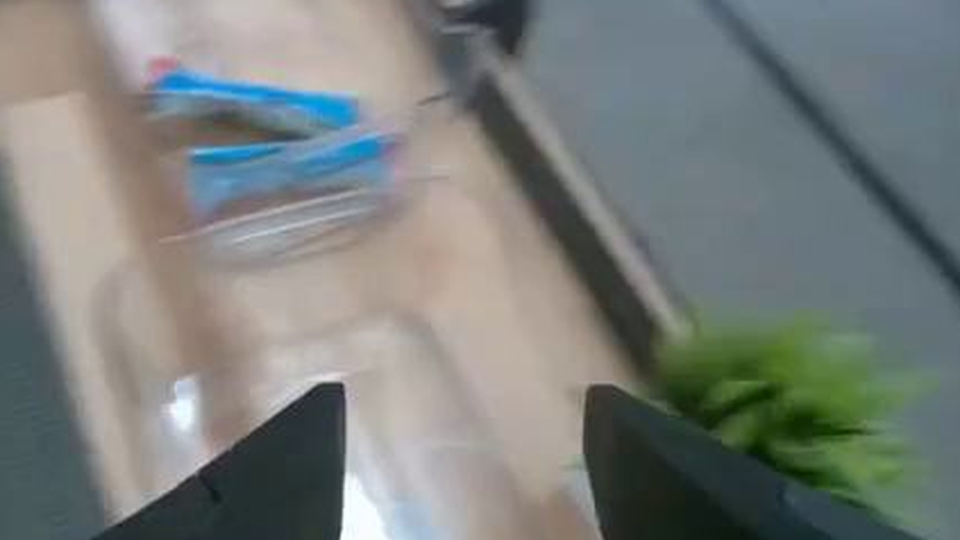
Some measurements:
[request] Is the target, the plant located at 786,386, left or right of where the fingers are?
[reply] Right.
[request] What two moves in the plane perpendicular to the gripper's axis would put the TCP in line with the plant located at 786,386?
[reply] Right 13.0 centimeters, down 7.2 centimeters.
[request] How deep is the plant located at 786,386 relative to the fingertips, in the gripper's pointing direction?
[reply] 14.0 centimeters.
